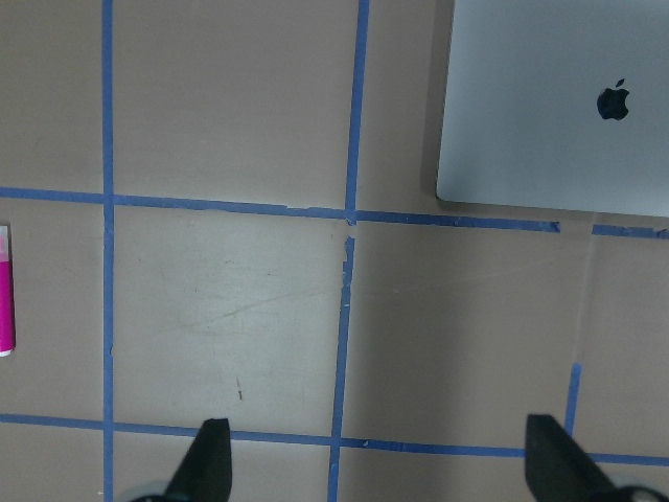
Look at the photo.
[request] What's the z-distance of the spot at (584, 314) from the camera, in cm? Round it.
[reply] 49 cm
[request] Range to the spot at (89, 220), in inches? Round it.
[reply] 19 in
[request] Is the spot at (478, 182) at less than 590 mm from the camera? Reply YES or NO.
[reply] YES
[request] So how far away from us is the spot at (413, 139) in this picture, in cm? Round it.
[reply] 47 cm
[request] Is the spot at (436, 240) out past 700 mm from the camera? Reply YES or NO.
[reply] NO
